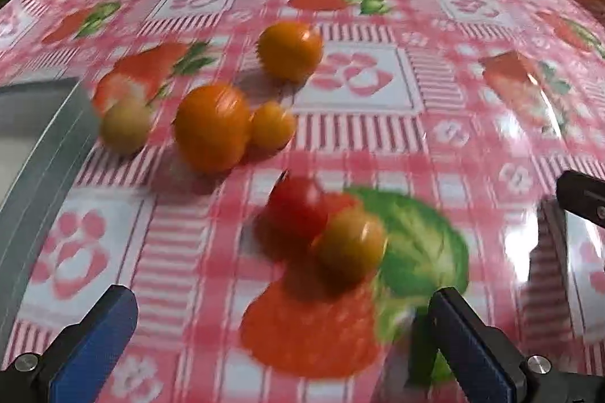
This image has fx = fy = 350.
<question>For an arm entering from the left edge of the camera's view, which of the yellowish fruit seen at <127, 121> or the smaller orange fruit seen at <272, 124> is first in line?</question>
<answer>the yellowish fruit</answer>
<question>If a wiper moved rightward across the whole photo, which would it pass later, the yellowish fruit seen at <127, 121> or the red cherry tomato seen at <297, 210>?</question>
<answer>the red cherry tomato</answer>
